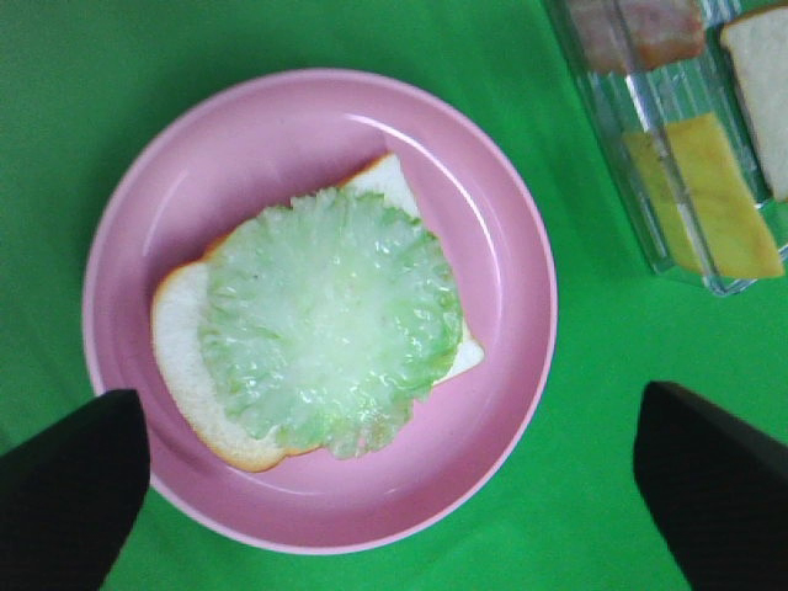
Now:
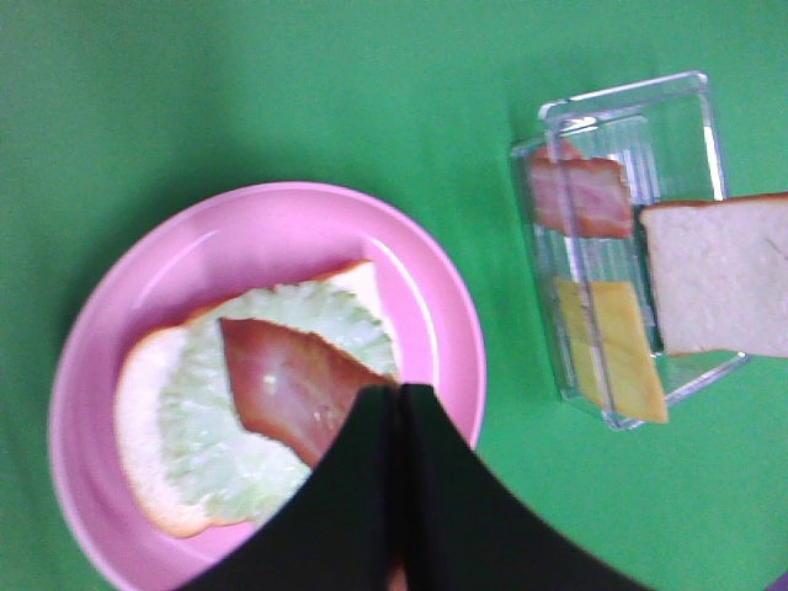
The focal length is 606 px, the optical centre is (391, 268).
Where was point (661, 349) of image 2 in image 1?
[768, 195]
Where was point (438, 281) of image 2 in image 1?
[479, 161]
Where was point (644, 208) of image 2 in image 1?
[724, 26]
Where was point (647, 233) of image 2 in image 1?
[731, 56]
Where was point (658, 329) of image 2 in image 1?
[761, 172]
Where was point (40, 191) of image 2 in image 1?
[24, 145]
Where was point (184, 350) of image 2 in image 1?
[209, 284]
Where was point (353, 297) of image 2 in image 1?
[381, 197]
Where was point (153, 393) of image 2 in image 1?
[190, 333]
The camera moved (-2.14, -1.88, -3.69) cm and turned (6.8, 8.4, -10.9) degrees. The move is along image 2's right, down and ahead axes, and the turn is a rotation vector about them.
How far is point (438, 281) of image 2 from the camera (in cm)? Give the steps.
Match in image 1: (479, 161)
Lens distortion: small
With the camera's turn undone = (479, 161) rotated by (-6.8, -8.4, 10.9) degrees = (401, 244)
Shift in x = 401 - 438 = -37 px
Pixels from centre = 401 - 391 = 10 px
Depth = (focal length × move right - pixels from centre × move ahead) / shift = (606 × (-2.14) - 10 × (-3.69)) / (-37) = (-1296.84 - (-36.9)) / (-37) = -1259.94 / (-37) = 34.1 cm
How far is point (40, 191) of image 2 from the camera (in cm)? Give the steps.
Match in image 1: (24, 145)
Lens distortion: small
With the camera's turn undone = (24, 145) rotated by (-6.8, -8.4, 10.9) degrees = (-71, 129)
Shift in x = -71 - 40 = -111 px
Pixels from centre = -71 - 391 = -462 px
Depth = (focal length × move right - pixels from centre × move ahead) / shift = (606 × (-2.14) - (-462) × (-3.69)) / (-111) = (-1296.84 - 1704.78) / (-111) = -3001.62 / (-111) = 27.0 cm
